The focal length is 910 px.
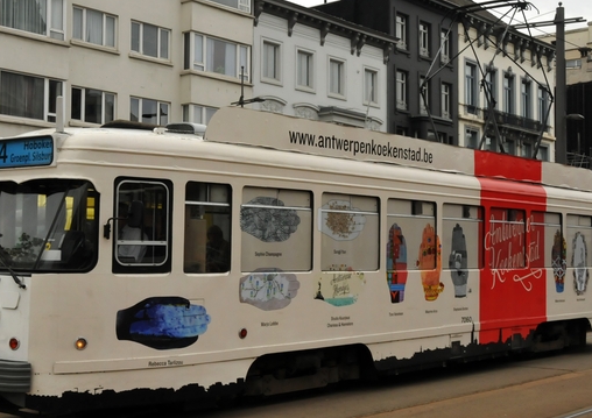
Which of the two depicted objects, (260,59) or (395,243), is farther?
(260,59)

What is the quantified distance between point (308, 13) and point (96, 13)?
8.96m

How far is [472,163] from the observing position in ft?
41.9

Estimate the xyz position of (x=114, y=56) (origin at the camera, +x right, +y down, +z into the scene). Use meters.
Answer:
(-5.59, -4.71, 28.15)

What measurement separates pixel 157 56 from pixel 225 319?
71.6ft

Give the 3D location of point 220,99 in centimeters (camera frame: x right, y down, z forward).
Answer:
(-252, -367, 3057)

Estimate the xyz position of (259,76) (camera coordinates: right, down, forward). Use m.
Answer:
(-1.30, -4.69, 32.27)

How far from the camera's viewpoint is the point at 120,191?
27.2 ft

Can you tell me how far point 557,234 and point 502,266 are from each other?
183 centimetres

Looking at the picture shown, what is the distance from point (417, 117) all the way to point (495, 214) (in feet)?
88.0

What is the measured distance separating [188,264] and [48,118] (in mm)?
18887

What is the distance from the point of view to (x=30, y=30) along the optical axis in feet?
84.4

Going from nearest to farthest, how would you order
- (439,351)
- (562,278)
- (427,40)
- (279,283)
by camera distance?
(279,283) → (439,351) → (562,278) → (427,40)

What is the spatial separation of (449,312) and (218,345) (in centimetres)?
406

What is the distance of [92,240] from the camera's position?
8.09 metres

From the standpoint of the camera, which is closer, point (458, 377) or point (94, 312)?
point (94, 312)

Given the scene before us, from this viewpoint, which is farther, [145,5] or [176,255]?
[145,5]

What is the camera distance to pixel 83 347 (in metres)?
7.87

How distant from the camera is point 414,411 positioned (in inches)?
377

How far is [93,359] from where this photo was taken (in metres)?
7.90

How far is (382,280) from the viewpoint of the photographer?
35.2 ft

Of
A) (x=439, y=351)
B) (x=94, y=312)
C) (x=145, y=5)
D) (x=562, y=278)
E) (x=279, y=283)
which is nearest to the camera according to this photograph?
(x=94, y=312)

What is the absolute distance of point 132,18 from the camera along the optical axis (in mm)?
28727
